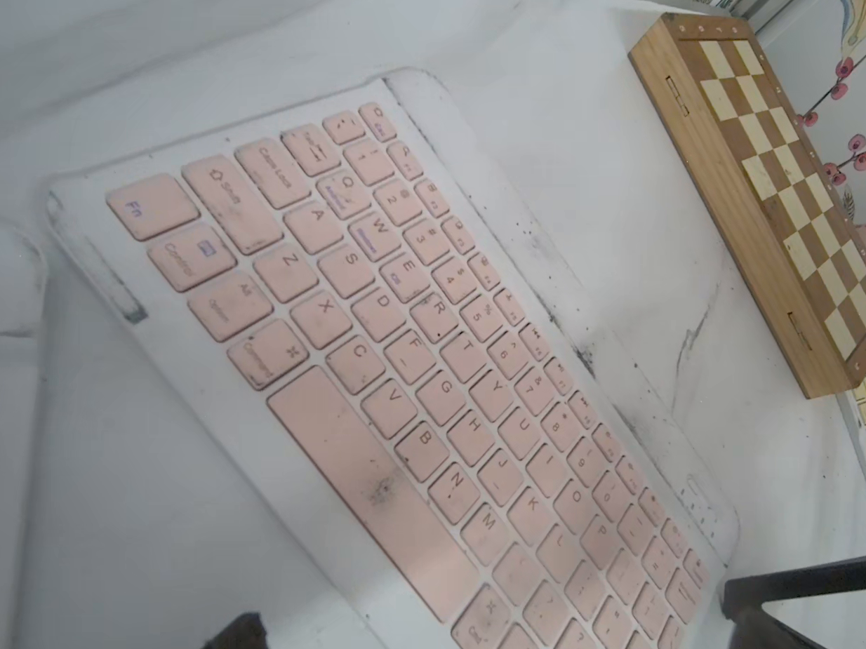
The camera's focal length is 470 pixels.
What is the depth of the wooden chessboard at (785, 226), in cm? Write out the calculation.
True size ≈ 23.8 cm
Opposite edges: (675, 14), (864, 376)
Size in pixels = √((864 - 675)² + (376 - 14)²) = 408 px
Depth = focal length · true size / size in pixels = 470 · 23.8 / 408 = 27.4 cm
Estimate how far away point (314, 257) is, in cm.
15.6
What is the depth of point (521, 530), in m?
0.160
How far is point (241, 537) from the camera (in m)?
0.118
